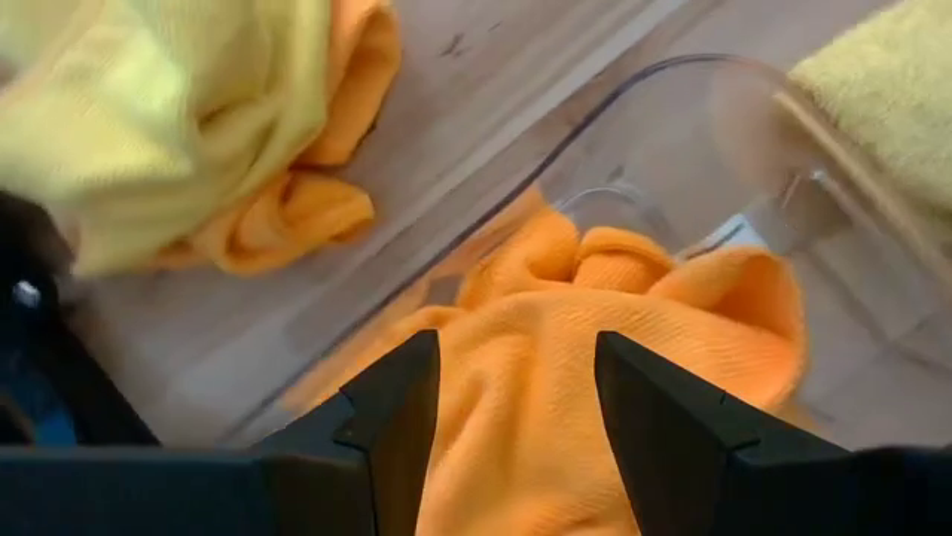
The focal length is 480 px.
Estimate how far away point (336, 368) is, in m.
0.234
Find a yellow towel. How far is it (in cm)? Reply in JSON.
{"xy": [878, 79], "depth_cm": 17.4}
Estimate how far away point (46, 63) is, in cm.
16.3
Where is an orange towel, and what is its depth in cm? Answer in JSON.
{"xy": [308, 209], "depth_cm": 20.4}
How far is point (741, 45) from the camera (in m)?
0.212
